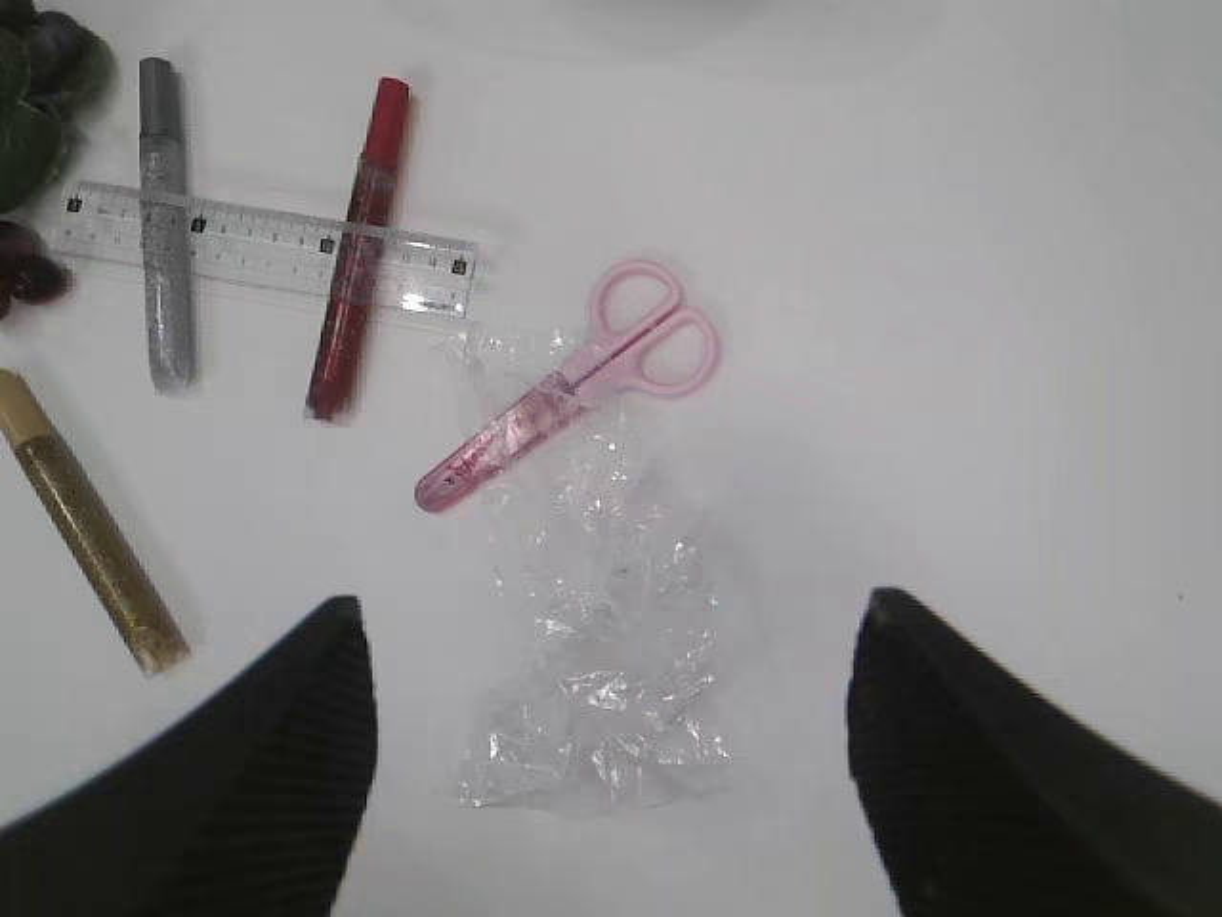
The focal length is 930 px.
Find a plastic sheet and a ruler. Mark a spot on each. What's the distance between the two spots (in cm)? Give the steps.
Plastic sheet: pixel (604, 730), depth ≈ 32.3 cm
Ruler: pixel (249, 247), depth ≈ 34.6 cm
Gap across the image ≈ 21.5 cm
Depth gap = 34.6 - 32.3 = 2.3 cm
Distance = √(gap across the image² + depth gap²) = √(21.5² + 2.3²) = 21.6 cm
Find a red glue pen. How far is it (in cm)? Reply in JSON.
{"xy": [333, 383], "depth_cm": 33.9}
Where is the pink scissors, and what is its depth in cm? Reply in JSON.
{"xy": [608, 367], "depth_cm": 33.8}
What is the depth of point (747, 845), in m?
0.31
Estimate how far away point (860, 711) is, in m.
0.12
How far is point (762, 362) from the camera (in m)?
0.34
